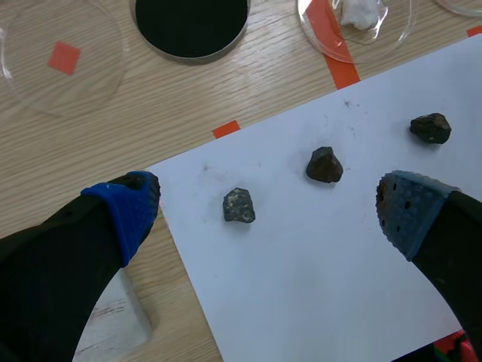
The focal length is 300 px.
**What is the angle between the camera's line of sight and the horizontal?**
87 degrees

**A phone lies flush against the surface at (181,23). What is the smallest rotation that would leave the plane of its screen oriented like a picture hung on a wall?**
87 degrees

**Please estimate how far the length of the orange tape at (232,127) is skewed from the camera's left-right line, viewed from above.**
27 degrees

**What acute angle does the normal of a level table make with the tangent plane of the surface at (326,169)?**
51 degrees

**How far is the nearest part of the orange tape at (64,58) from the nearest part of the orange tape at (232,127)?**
11.2 cm

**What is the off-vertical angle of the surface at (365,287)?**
89 degrees

